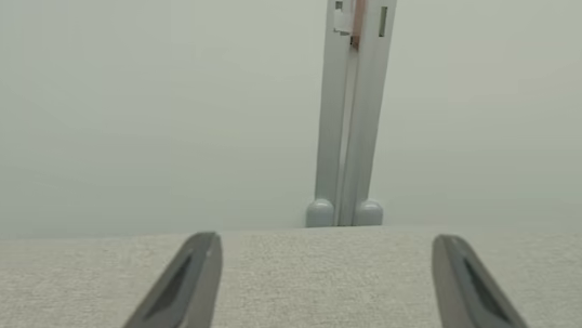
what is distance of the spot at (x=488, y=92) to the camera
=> 69.3 cm
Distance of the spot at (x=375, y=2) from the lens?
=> 63.4 cm
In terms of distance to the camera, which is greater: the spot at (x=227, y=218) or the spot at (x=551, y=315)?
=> the spot at (x=227, y=218)
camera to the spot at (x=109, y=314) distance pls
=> 30.8 cm
